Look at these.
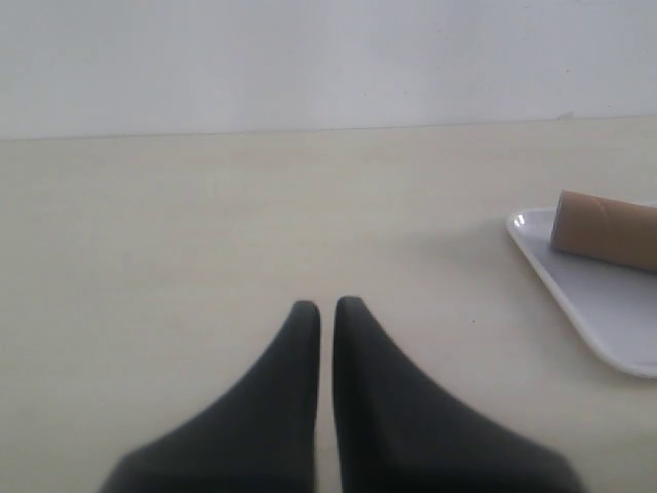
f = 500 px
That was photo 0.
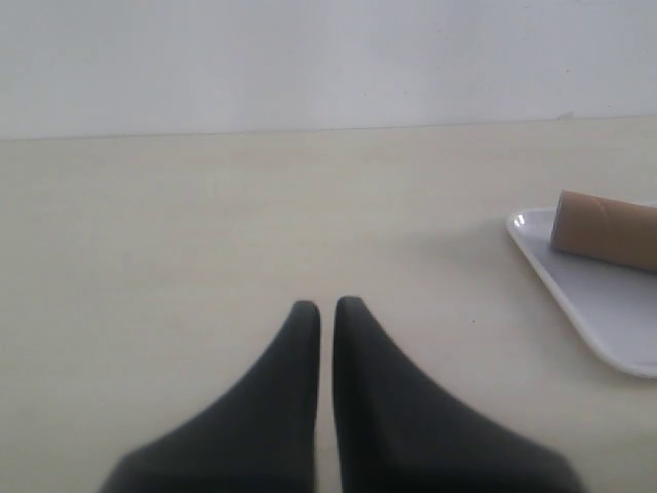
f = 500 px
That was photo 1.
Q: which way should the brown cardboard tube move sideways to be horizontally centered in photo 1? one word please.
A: left
